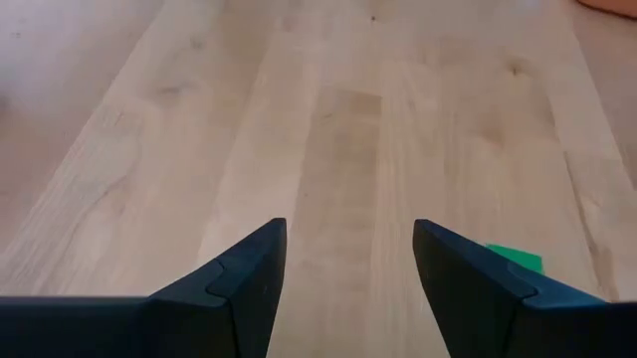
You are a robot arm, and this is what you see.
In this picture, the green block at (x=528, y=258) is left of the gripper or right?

Right!

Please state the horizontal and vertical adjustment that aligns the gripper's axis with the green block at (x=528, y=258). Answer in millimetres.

The gripper should go 100 millimetres right and 41 millimetres down.

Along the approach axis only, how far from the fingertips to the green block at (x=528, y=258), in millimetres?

Looks like 50 millimetres.

